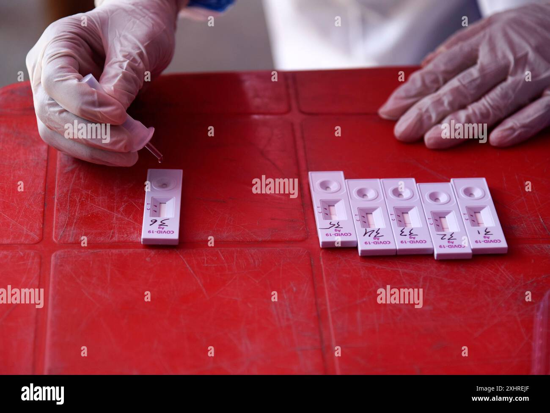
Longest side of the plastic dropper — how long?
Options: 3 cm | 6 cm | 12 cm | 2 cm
6 cm
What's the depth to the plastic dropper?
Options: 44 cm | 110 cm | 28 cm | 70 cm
44 cm
